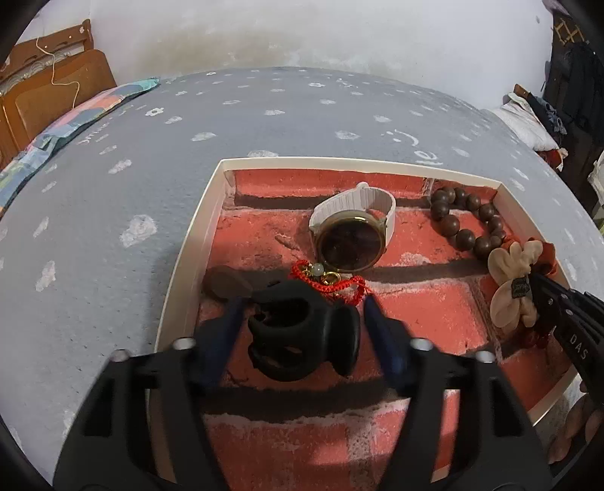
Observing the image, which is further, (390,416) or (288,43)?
(288,43)

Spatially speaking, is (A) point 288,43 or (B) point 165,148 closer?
(B) point 165,148

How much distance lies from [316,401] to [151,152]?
0.36 meters

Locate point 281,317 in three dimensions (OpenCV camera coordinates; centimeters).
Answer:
(-0.9, 3.3, 9.9)

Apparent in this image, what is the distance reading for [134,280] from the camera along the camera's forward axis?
13.9cm

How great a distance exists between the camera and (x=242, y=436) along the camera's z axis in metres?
0.08

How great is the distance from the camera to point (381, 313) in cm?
9.1

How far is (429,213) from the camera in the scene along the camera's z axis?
20.2cm

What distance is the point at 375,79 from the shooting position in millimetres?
811

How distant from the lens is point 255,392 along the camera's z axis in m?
0.10

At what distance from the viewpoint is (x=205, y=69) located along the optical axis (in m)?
0.88

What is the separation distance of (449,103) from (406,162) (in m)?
0.82

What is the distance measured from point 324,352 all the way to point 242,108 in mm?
461

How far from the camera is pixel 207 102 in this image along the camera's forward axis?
455mm

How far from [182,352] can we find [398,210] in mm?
199

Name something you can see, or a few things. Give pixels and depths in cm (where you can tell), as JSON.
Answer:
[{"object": "tray", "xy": [181, 264], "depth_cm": 11.7}, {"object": "red cord charm", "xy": [328, 280]}, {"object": "bed", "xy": [264, 121], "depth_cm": 35.2}, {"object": "watch", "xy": [351, 227], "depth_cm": 13.2}]

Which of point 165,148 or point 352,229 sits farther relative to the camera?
point 165,148

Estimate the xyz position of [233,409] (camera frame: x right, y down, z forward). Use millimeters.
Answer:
(-35, 86, 93)
